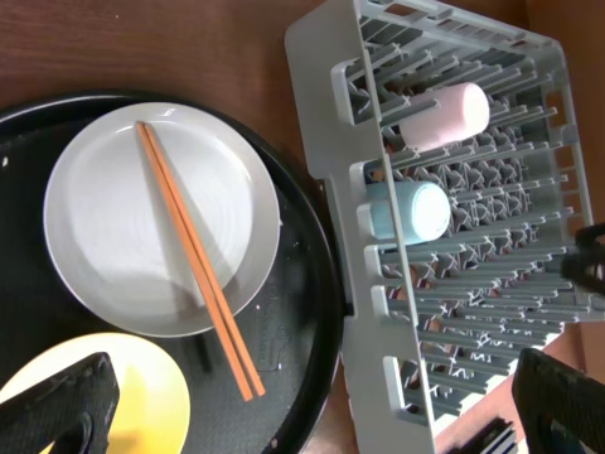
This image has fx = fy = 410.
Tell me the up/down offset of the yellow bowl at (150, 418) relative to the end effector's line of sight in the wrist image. Down by 186 millimeters.
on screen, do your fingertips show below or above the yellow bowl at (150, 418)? Above.
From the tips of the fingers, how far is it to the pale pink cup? About 420 millimeters.
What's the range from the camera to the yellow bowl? About 300 millimeters.
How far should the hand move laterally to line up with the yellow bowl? Left by 124 millimeters.
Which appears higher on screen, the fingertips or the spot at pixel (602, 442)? The fingertips.
